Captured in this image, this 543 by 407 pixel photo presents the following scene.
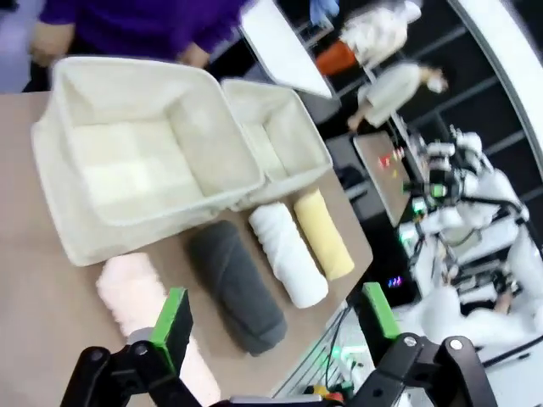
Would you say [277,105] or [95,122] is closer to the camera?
[95,122]

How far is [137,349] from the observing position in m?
0.092

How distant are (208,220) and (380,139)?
2201mm

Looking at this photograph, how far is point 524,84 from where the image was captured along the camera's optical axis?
8.725 feet

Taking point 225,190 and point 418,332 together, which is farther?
point 418,332

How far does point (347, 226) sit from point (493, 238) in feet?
12.094

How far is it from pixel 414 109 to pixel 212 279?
4.236 meters

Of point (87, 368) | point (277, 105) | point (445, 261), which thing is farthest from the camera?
point (445, 261)

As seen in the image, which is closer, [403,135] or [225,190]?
[225,190]

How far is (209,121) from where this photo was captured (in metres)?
0.501

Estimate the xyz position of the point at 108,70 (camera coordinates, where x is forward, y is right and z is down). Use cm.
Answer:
(33.2, -21.1, -17.8)

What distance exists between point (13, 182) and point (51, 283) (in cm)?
13.8

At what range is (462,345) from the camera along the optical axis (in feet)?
0.278

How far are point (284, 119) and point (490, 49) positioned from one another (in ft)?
12.833

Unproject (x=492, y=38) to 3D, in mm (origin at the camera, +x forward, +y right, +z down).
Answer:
(2764, 2840, -2184)

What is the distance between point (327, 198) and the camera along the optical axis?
922mm

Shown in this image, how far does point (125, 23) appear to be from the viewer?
461 millimetres

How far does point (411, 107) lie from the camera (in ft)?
12.598

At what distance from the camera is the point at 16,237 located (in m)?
0.276

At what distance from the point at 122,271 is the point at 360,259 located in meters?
0.779

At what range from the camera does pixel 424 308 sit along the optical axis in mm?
793

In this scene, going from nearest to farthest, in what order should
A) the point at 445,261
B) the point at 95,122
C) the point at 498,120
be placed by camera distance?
the point at 95,122, the point at 445,261, the point at 498,120

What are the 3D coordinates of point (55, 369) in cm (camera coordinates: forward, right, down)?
(25.1, -24.3, 18.1)
